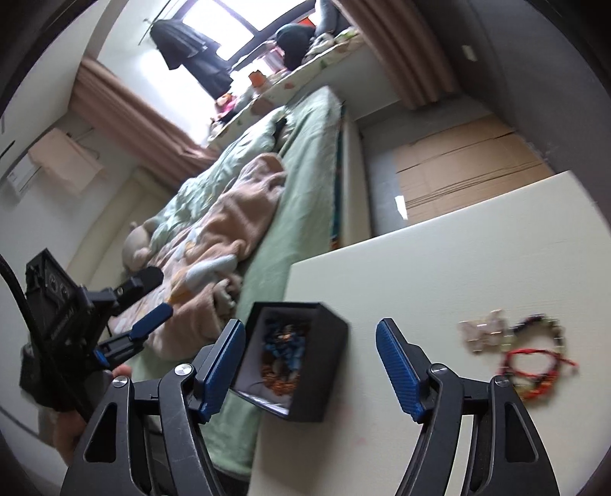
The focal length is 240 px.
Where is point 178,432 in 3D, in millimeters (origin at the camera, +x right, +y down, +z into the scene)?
(-36, 46, 44)

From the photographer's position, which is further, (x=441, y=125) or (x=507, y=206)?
(x=441, y=125)

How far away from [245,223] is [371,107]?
143.8 cm

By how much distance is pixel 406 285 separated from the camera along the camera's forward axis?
23.3cm

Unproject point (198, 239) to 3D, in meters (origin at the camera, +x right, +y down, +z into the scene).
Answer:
(-0.266, -0.056, 0.519)

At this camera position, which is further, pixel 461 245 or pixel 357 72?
pixel 357 72

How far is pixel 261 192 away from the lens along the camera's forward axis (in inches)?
20.18

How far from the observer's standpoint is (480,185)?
2.240 feet

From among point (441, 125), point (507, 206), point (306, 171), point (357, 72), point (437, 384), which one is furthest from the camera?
point (357, 72)

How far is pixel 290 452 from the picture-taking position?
19.5 cm

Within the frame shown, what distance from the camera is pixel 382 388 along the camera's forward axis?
0.19m

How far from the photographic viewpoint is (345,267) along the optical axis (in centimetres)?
30.3

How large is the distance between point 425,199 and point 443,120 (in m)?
0.66

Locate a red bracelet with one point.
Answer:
[535,361]

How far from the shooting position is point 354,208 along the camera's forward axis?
2.386ft

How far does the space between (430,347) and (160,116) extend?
7.401 ft

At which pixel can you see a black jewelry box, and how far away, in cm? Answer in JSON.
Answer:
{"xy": [325, 366], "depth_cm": 21.0}

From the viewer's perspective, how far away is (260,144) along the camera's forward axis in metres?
0.74

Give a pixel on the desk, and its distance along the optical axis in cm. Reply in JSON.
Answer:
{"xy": [439, 267], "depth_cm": 21.7}

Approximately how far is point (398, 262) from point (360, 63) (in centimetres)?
153.1

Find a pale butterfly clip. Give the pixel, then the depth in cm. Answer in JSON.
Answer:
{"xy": [482, 331], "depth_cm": 15.7}
